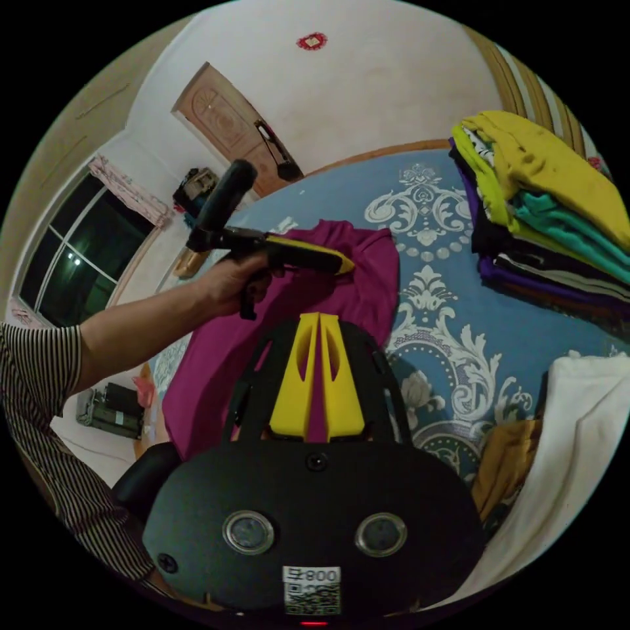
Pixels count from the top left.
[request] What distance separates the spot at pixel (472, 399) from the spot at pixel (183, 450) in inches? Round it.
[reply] 30
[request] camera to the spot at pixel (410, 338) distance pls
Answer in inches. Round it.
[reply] 11
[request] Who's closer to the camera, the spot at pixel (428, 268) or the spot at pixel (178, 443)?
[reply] spot at pixel (428, 268)
